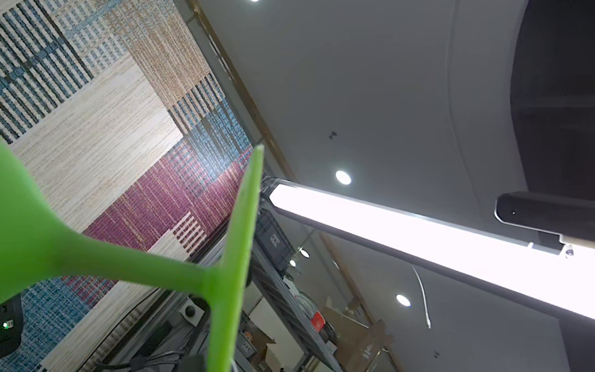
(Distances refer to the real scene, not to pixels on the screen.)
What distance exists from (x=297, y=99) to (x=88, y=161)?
2.082m

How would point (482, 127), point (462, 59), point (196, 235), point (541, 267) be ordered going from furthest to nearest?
point (482, 127) > point (462, 59) > point (196, 235) > point (541, 267)

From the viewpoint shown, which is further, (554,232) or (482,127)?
(482,127)

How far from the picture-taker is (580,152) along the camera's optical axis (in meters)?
2.126

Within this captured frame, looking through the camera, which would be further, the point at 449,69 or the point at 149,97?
the point at 449,69

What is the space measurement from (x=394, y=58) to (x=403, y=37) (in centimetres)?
12.0

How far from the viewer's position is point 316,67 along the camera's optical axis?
2.269 m

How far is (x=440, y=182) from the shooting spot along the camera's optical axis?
7.844 feet

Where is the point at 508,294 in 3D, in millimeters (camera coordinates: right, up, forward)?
(253, -125, 552)

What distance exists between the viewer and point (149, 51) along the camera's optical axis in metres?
0.668

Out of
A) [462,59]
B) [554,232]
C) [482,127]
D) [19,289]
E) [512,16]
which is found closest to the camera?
[19,289]

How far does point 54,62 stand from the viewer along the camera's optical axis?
21.86 inches

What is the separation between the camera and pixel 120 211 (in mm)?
690

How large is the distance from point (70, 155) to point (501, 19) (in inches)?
62.94

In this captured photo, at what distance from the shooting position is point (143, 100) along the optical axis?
26.70 inches

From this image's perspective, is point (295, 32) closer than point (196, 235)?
No

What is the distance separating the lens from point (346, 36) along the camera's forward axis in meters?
1.993

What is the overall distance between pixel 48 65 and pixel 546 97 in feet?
6.736

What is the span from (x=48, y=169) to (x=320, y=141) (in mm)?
2297

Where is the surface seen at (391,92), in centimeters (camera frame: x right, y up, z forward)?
(46.2, 46.8, 209.5)

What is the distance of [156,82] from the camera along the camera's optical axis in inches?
27.22

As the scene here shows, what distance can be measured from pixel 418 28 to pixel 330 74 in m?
0.591

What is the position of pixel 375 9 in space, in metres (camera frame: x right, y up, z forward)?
(0.338, 0.766, 1.794)
